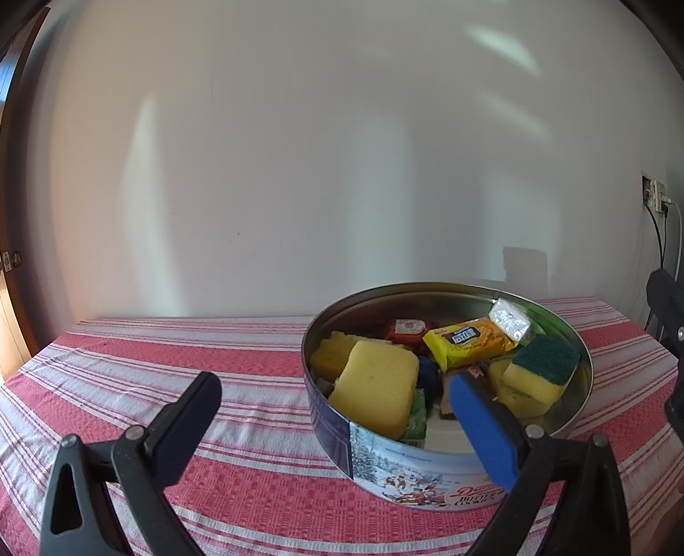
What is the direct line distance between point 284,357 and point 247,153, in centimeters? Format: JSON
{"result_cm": 27.0}
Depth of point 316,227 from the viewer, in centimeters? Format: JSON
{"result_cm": 36.1}
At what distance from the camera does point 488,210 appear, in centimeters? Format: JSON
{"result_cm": 34.3}
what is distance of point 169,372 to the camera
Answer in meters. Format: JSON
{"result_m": 0.258}
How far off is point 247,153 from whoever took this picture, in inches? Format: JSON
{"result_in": 13.0}
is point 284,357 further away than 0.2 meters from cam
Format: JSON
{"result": true}
